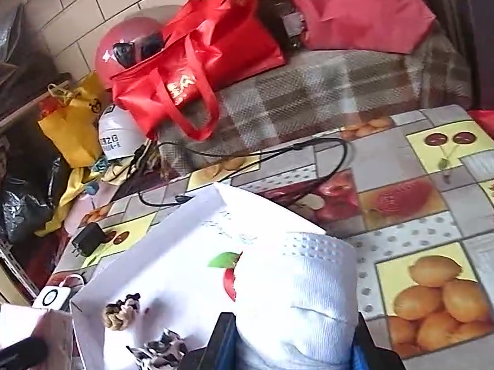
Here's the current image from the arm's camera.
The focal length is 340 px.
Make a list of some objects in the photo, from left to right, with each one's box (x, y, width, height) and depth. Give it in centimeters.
yellow bag: [38, 73, 67, 95]; 80.2 cm
black power adapter: [72, 222, 36, 35]; 60.0 cm
pink helmet: [94, 16, 68, 72]; 72.0 cm
white cap: [98, 104, 48, 56]; 84.6 cm

